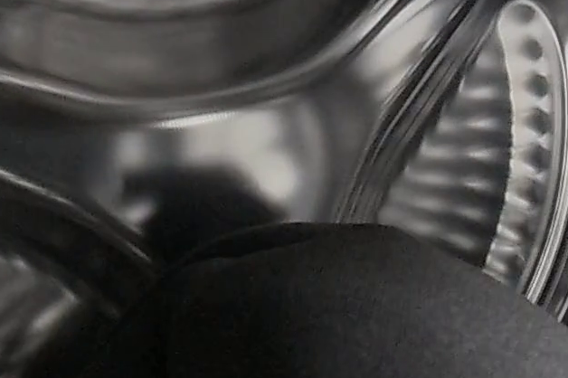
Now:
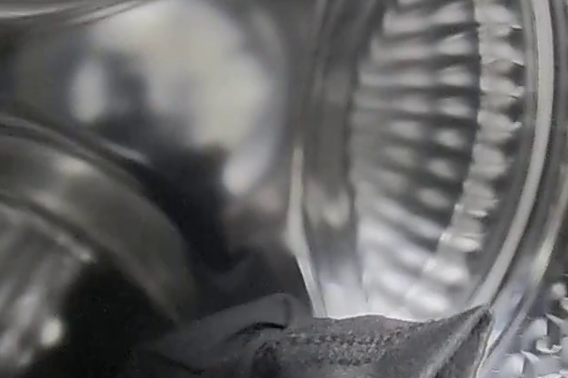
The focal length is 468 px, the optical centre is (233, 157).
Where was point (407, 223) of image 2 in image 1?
hidden
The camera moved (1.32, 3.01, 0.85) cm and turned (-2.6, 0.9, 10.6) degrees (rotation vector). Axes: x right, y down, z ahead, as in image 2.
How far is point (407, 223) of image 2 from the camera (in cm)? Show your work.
Match in image 1: hidden, so can't triangulate
Estimated depth ≈ 24.4 cm
